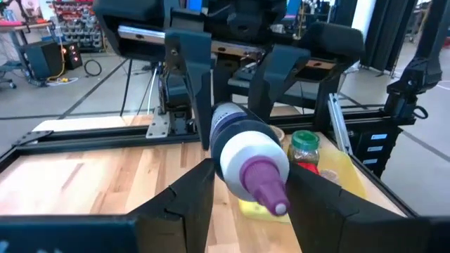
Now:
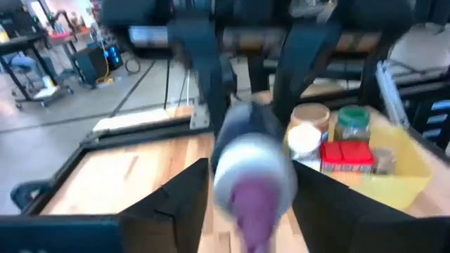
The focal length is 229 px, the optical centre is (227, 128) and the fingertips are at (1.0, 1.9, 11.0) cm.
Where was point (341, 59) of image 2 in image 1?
[303, 80]
